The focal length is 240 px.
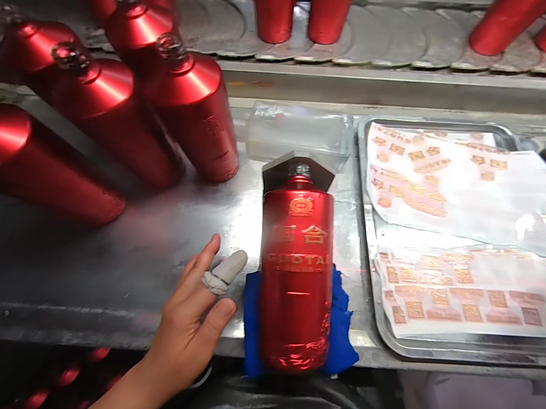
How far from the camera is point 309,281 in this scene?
24.9 cm

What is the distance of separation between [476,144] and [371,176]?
21.6 cm

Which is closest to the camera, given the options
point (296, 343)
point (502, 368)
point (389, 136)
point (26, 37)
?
point (296, 343)

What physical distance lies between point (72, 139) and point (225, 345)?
1.103ft

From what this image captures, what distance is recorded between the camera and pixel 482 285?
345 mm

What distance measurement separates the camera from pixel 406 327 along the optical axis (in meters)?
0.322

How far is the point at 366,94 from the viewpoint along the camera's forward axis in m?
0.485

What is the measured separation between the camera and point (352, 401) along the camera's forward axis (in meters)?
0.324

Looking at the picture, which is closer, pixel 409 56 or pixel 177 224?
pixel 177 224

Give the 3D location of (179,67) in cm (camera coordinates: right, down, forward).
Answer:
(-9.6, -14.1, 24.3)

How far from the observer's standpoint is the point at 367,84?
47.1cm

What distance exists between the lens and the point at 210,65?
10.22 inches

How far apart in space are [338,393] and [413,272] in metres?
0.197

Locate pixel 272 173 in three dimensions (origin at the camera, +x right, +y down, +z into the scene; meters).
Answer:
(-0.001, -0.041, 0.318)

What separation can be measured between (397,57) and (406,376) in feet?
3.306

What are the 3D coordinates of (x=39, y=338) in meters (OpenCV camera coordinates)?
(-0.303, 0.174, 0.307)

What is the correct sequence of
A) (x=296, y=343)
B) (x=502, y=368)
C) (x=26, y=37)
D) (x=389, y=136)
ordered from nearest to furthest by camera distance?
1. (x=296, y=343)
2. (x=26, y=37)
3. (x=502, y=368)
4. (x=389, y=136)

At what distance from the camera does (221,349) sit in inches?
12.22

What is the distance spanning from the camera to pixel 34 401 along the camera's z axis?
658 mm

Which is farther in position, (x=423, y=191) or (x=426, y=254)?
(x=423, y=191)

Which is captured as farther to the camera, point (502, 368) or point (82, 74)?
point (502, 368)

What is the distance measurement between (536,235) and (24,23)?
741 millimetres

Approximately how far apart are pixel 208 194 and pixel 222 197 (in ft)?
0.080
